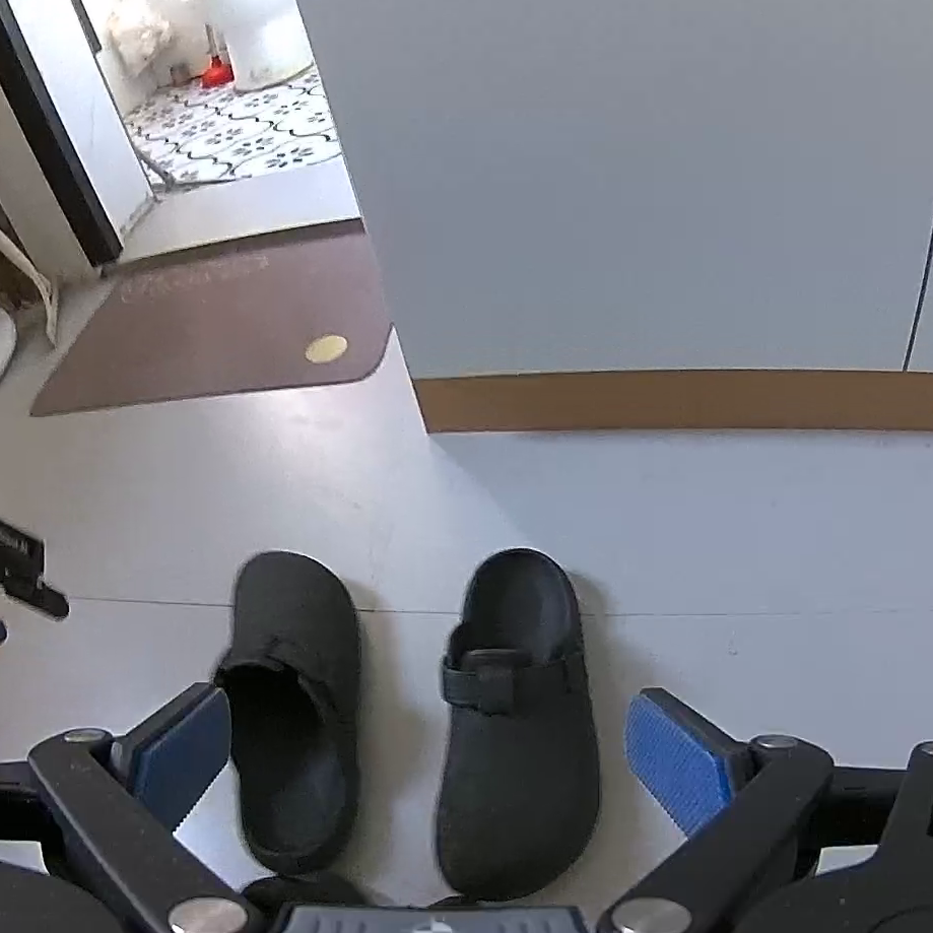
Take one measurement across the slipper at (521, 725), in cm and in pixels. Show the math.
Real size ≈ 10.4 cm
Endpoints: (451, 723), (594, 728)
Size in the image = sqrt((594 - 451)^2 + (728 - 723)^2) = 143 px
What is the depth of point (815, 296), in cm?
58.4
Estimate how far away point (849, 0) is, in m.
0.374
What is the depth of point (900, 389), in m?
0.639
